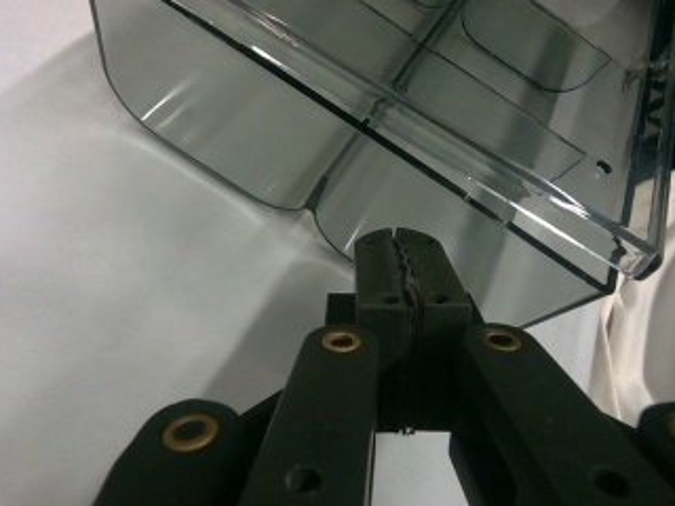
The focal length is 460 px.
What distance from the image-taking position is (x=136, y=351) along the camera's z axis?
0.333 ft

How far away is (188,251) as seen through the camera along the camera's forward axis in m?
0.115

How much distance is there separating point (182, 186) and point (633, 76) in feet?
0.481

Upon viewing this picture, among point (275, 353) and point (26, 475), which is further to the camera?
point (275, 353)

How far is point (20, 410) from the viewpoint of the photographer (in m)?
0.091

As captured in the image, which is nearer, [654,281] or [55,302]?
[55,302]

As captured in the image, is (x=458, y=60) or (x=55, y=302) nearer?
(x=55, y=302)

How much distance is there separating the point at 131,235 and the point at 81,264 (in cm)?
1.3

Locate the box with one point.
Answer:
(410,117)

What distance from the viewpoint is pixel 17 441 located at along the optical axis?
0.088 metres

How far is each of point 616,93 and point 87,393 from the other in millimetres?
178

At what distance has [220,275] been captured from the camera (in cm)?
11.4

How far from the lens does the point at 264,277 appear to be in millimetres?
118

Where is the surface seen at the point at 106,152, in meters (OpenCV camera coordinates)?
(-0.060, -0.026, 0.120)

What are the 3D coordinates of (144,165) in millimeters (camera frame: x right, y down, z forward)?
(-51, -23, 121)

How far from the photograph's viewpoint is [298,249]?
0.406 ft

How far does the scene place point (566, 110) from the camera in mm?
183

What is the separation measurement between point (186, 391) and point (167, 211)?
1.78 inches
